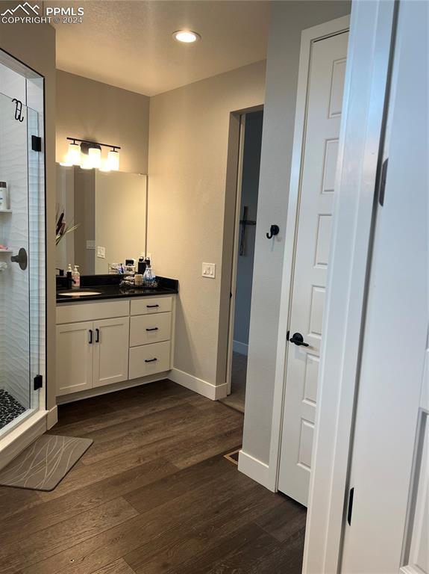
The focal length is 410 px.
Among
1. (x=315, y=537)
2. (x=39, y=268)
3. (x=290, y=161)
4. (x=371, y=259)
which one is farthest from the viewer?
(x=39, y=268)

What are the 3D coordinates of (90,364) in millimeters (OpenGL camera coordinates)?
(-1024, -638, -3373)

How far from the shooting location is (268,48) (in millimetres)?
2197

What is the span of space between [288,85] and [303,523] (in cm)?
227

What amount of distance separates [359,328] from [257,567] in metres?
1.65

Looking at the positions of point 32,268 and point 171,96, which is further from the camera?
point 171,96

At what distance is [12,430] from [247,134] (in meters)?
3.97

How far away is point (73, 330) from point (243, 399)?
1575mm

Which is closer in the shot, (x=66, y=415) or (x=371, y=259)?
(x=371, y=259)

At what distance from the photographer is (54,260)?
282 cm

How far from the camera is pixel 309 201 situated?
6.84 ft

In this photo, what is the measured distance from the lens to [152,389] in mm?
3779

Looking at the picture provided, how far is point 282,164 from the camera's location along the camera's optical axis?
2.20m

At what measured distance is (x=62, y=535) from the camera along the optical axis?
75.7 inches

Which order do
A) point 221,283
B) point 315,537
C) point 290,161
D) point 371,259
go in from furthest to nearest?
point 221,283 > point 290,161 > point 315,537 > point 371,259

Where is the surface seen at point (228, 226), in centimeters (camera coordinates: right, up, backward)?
(12, 51, -344)

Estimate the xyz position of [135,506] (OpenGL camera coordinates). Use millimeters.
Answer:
(-420, -1164, -2168)

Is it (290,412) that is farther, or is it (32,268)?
(32,268)

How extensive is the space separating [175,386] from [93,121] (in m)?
2.55

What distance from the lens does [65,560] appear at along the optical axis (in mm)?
1779

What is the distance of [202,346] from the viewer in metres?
3.68

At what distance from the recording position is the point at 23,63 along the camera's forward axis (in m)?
2.37

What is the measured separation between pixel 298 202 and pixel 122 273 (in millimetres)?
2383
